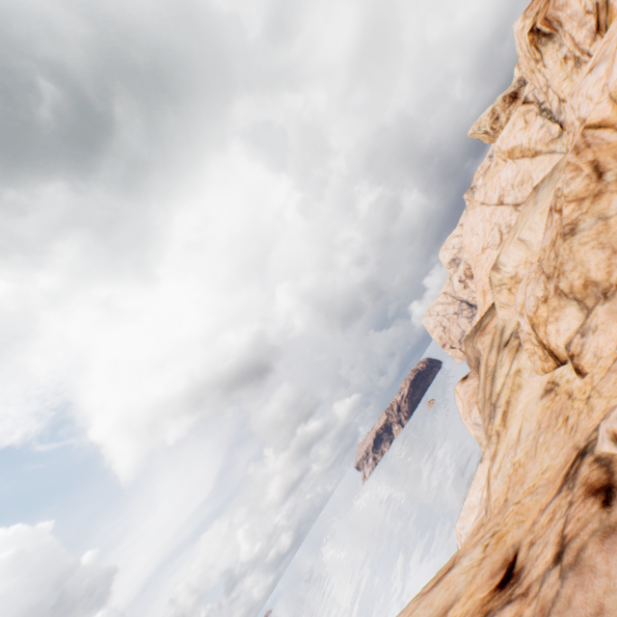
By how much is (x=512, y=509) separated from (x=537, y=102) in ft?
69.9

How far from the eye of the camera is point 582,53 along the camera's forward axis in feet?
33.9

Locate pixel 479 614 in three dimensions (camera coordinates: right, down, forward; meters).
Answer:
(2.33, 4.16, 4.20)

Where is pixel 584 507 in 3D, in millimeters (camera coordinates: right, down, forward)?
(3413, 2460, 3812)

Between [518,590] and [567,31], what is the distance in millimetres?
15887

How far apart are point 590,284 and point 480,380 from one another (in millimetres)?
7829

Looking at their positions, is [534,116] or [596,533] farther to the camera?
[534,116]

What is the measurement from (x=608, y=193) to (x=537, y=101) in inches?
601

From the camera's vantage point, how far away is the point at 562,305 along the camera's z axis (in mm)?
7777

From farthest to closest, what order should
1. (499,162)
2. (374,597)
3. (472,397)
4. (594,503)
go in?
(374,597)
(472,397)
(499,162)
(594,503)

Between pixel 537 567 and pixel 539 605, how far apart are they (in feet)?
2.27

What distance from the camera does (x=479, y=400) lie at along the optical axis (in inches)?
529

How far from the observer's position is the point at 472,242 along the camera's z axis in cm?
2545

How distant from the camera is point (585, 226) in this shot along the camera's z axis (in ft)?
23.8

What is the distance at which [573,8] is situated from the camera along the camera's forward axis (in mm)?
9930

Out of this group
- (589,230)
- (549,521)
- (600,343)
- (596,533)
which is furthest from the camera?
(589,230)

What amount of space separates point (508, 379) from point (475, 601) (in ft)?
27.7

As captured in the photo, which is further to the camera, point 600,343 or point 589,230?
point 589,230

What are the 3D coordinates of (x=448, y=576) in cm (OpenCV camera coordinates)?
(287, 550, 632)

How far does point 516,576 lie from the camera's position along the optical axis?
427 cm

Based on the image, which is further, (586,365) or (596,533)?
(586,365)

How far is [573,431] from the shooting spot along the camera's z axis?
5.91 meters

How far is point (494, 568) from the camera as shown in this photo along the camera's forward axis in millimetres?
5012
